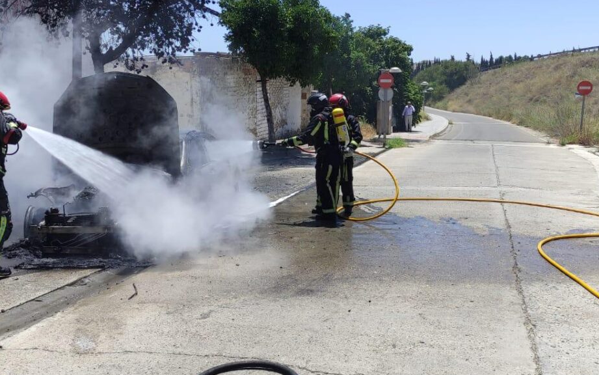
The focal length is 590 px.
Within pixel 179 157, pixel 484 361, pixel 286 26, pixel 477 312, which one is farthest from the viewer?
pixel 286 26

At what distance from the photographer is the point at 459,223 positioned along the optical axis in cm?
813

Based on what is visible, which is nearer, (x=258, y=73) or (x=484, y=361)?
(x=484, y=361)

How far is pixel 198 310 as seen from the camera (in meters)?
4.74

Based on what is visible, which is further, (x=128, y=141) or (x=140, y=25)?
(x=140, y=25)

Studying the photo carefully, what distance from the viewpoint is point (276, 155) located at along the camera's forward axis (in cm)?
1794

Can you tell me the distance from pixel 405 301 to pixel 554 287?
147 cm

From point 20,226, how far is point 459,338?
5860 mm

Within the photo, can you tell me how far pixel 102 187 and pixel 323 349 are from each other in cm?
378

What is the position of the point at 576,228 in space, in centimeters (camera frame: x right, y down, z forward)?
(373, 55, 785)

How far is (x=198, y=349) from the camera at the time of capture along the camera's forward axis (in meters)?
4.00

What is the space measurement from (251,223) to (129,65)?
7175mm

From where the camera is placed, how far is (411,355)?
3.89m

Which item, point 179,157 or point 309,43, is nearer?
point 179,157

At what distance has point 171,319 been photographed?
4.57 m

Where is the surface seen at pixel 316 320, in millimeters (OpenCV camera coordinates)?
(130, 1015, 4502)

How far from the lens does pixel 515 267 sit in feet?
19.5

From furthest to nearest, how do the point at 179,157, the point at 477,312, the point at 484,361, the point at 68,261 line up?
the point at 179,157 > the point at 68,261 > the point at 477,312 > the point at 484,361

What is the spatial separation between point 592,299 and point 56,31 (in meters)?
9.89

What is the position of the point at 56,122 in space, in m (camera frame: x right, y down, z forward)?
(-3.29, -0.89, 7.98)

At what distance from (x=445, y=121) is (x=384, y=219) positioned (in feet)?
128

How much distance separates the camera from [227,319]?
455 centimetres

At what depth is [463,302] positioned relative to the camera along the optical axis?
4895mm
